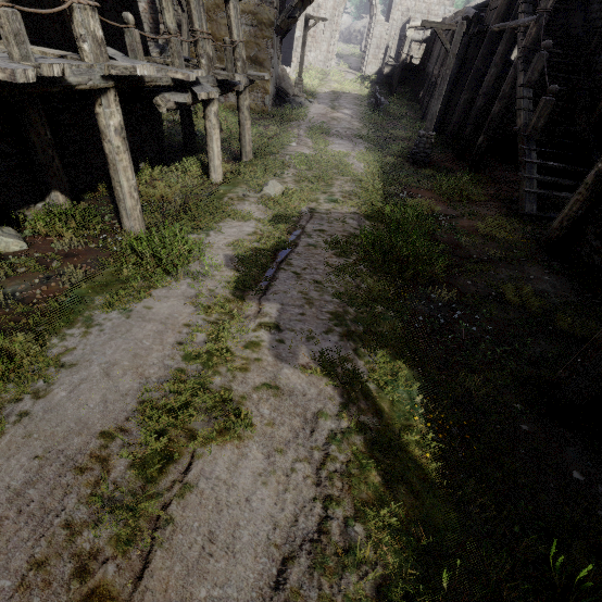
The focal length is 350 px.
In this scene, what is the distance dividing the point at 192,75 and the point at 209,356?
6.41 metres

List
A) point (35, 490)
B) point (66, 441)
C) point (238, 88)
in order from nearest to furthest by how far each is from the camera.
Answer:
point (35, 490) < point (66, 441) < point (238, 88)

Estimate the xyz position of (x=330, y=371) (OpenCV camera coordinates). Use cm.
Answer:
(36, 85, 421)

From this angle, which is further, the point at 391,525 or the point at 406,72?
the point at 406,72

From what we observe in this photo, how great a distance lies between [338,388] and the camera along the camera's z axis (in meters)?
3.99

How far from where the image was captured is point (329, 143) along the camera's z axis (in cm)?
1584

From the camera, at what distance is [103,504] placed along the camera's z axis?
2642mm

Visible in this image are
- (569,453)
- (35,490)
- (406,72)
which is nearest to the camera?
(35,490)

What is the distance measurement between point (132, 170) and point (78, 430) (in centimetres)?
512

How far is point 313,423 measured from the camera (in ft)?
11.6

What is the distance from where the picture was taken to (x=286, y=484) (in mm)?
2985

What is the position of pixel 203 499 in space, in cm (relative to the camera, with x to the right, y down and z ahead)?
(-80, 163, 280)

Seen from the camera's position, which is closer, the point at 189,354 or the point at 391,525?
the point at 391,525

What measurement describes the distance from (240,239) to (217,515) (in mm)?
5091

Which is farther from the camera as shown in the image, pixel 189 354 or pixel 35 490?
pixel 189 354

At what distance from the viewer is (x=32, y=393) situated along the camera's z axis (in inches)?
133

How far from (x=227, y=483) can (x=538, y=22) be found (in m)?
16.8

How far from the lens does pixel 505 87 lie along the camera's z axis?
1339cm

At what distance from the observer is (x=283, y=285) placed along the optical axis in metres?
5.83

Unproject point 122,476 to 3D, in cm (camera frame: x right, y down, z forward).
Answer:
(-151, 148, 285)

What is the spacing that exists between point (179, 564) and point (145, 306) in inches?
126

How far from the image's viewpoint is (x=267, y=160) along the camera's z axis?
1253 cm

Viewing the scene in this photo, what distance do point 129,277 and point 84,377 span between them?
1956mm
